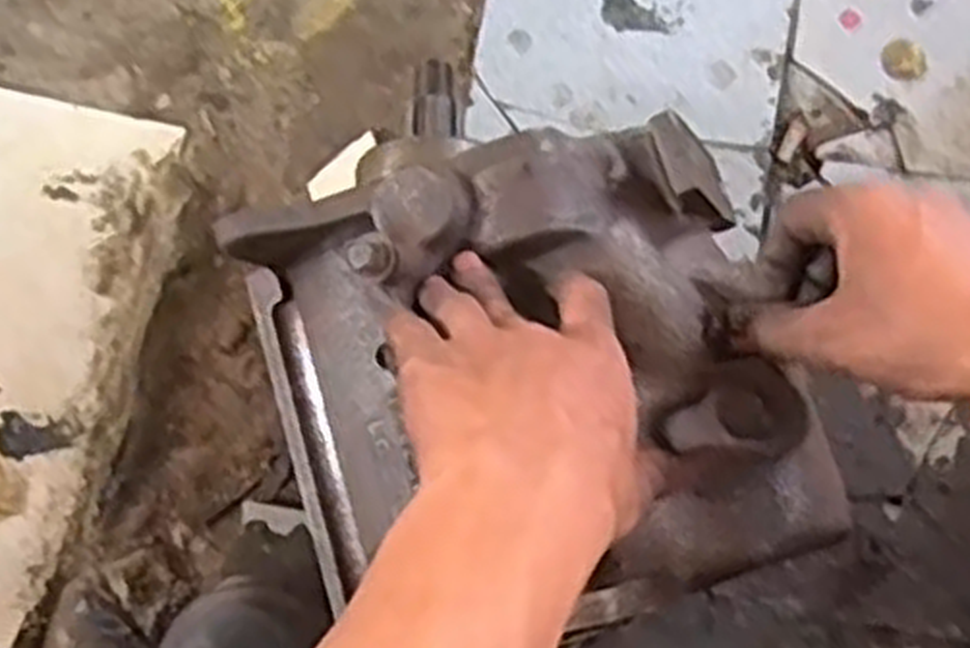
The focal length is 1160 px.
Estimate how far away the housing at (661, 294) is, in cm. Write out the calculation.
Endpoints: (424, 63), (626, 616)
True span ≈ 25.6 cm
Apparent span = √((626 − 424)² + (616 − 63)²) = 589 px
Depth = focal length × true span / apparent span = 1160 × 25.6 / 589 = 50.4 cm
